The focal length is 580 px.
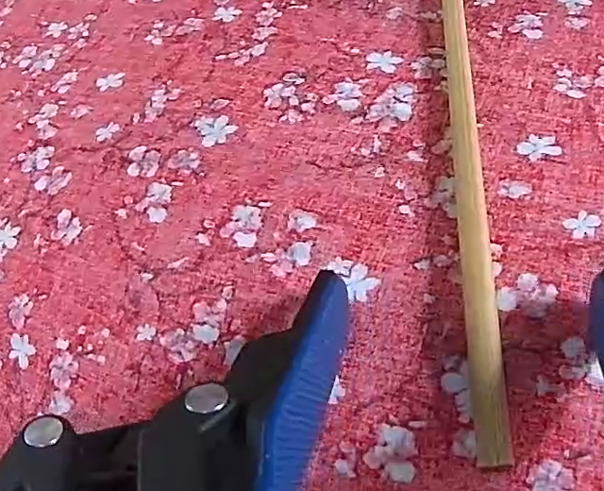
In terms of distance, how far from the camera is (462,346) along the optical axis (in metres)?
0.121

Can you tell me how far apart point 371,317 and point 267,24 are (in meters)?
0.110

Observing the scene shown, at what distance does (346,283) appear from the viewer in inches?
5.29

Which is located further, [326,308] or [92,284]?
[92,284]

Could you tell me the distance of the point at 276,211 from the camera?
5.85 inches

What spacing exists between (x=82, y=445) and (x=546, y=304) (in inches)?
3.83

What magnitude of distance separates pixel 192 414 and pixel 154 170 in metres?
0.098

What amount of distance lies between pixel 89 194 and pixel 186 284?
0.048 meters

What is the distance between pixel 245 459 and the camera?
7.9 centimetres

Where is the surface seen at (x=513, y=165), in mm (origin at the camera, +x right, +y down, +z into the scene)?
(53, -20, 138)

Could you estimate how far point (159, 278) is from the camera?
0.485ft

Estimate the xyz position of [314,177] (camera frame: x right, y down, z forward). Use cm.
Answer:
(0.3, -1.8, 15.1)

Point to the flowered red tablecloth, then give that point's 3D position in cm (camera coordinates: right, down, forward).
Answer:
[142,111], at (-5.2, -4.0, 17.8)

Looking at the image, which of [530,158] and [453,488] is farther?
[530,158]

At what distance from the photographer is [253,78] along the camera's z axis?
17.4 cm

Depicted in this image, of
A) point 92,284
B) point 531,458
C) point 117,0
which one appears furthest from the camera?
point 117,0

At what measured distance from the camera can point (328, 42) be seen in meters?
0.176

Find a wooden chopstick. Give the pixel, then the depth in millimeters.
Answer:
(460, 91), 150 millimeters

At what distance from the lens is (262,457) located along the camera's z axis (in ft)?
0.254
